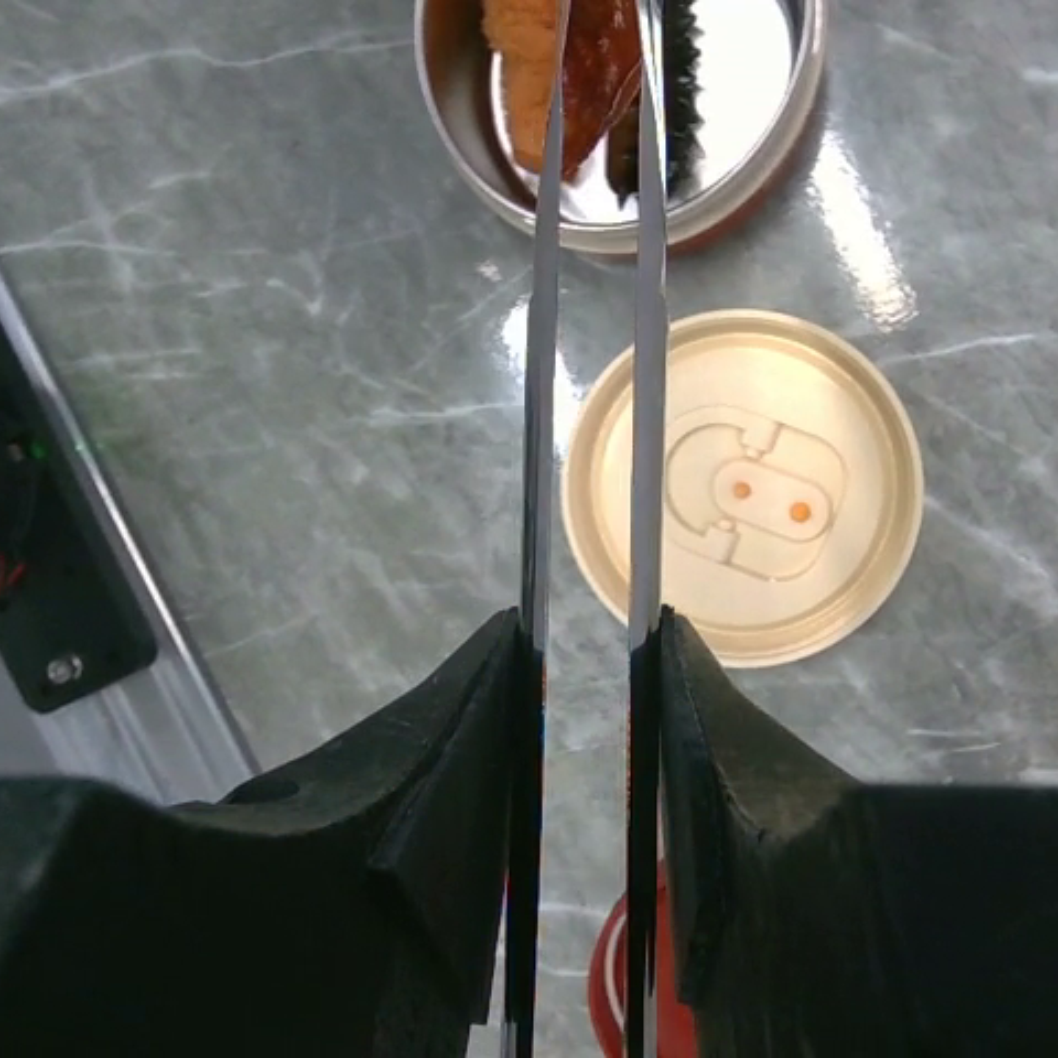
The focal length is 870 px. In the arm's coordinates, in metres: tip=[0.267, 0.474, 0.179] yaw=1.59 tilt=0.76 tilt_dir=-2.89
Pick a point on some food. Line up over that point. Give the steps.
Food: pixel (527, 42)
Where the gripper would land: (708, 518)
Error right in the picture ~ -0.050 m
Error up in the picture ~ 0.144 m
Picture right, in the arm's axes = (cos(yaw), sin(yaw)) = (cos(1.59), sin(1.59)) = (-0.019, 1.000)
Picture up, in the arm's axes = (-sin(yaw), cos(yaw)) = (-1.000, -0.019)
Move = error right * picture right + error up * picture up = -0.050 * (-0.019, 1.000) + 0.144 * (-1.000, -0.019) = (-0.143, -0.053) m
Goal = tip + move = (0.267, 0.474) + (-0.143, -0.053) = (0.124, 0.421) m
Distance to move = sqrt((-0.143)**2 + (-0.053)**2) = 0.153 m
Lined up to begin with (within 0.02 m)? 0.153 >= 0.02, so no
